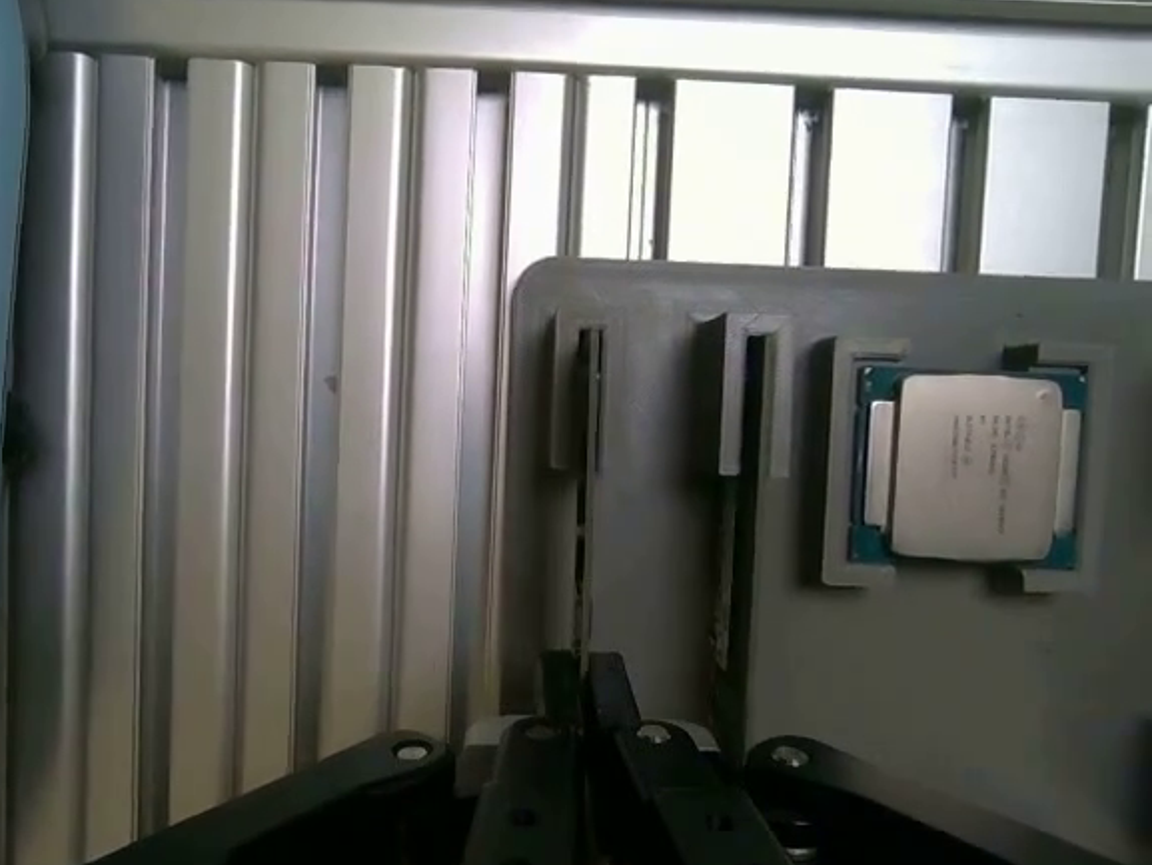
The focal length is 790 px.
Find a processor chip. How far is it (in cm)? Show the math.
Location: (977, 436)
Opposite edges: (972, 561), (982, 375)
Apparent size = sqrt((982 - 972)**2 + (561 - 375)**2) = 186 px
True size ~ 4.2 cm
Depth = focal length * true size / apparent size = 790 * 4.2 / 186 = 17.8 cm
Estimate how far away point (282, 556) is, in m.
0.199
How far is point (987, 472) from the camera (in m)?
0.176
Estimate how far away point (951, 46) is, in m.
0.194
